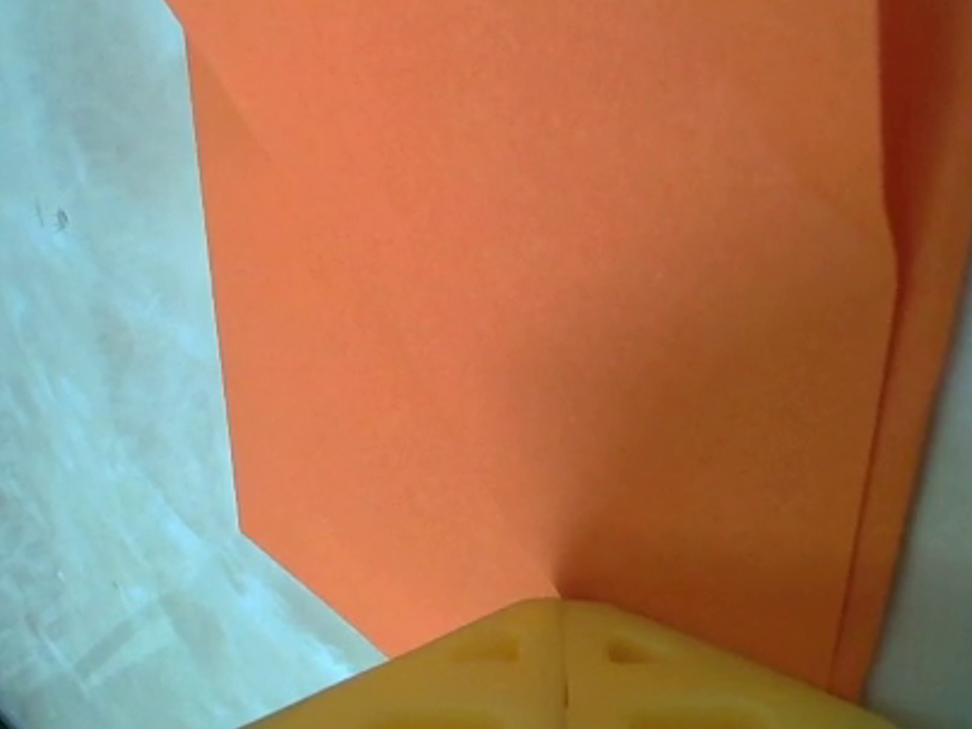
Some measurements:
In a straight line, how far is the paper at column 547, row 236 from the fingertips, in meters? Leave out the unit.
0.044
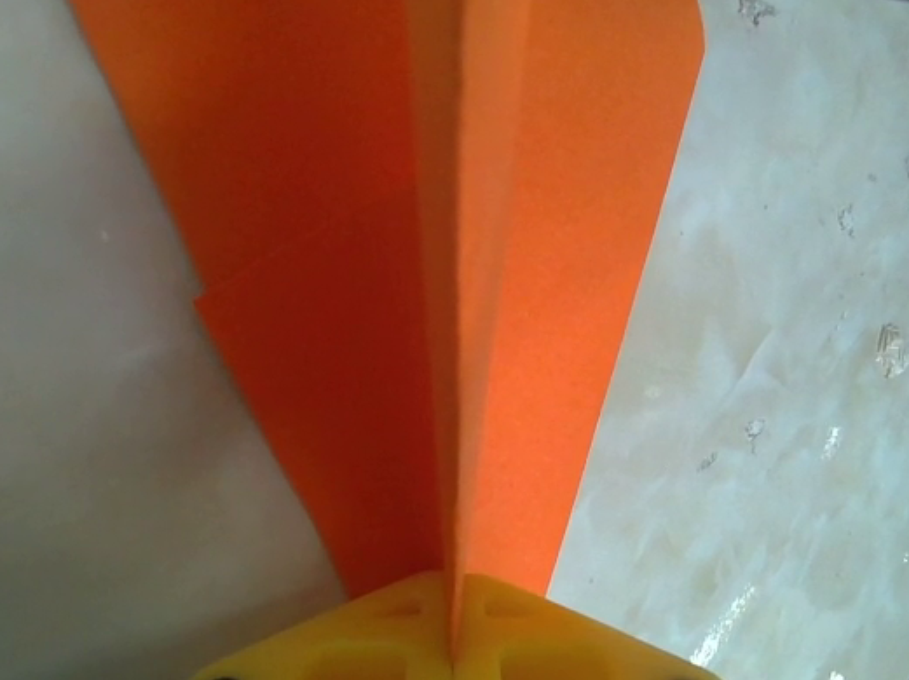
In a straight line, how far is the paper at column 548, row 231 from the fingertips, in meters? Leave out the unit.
0.056
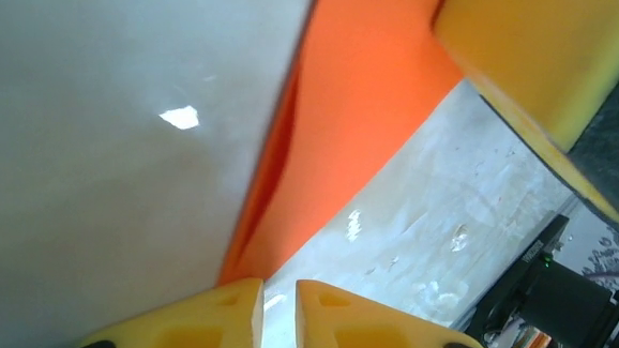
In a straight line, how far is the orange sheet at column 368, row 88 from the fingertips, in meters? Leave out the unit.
0.050
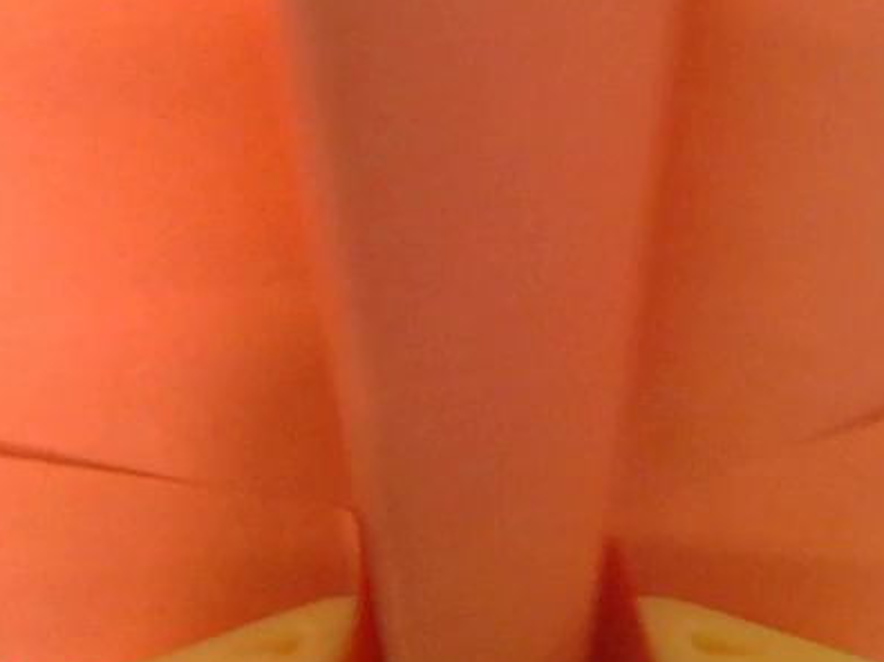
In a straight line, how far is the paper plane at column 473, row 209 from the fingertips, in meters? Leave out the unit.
0.047
